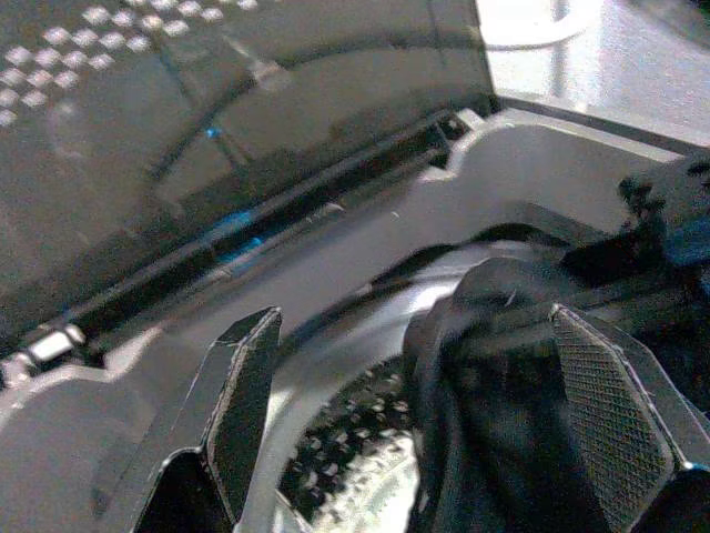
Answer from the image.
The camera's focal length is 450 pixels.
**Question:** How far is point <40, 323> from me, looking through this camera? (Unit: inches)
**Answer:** 11.6 inches

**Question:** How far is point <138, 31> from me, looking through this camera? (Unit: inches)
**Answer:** 9.6 inches

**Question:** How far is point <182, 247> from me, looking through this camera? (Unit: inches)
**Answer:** 12.5 inches

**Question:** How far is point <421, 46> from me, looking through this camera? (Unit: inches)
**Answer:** 13.1 inches

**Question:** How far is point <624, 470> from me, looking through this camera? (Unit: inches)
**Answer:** 3.0 inches

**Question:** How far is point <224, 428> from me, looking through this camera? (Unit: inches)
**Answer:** 2.8 inches

